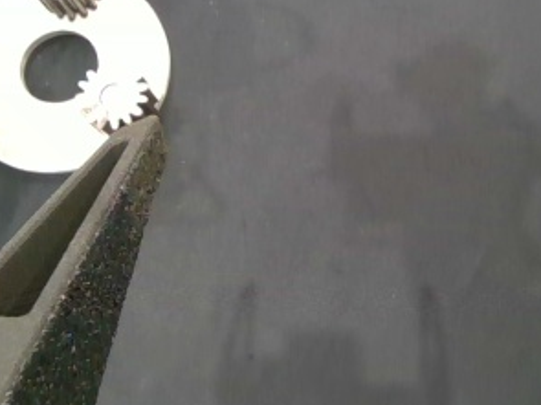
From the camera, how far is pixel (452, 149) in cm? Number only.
36.7

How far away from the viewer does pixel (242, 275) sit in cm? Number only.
36.4

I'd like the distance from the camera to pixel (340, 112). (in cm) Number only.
37.7

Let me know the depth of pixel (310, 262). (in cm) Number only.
36.2

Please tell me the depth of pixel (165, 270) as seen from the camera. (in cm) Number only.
36.8

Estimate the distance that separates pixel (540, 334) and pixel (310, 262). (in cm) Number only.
14.3

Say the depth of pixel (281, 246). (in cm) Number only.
36.5

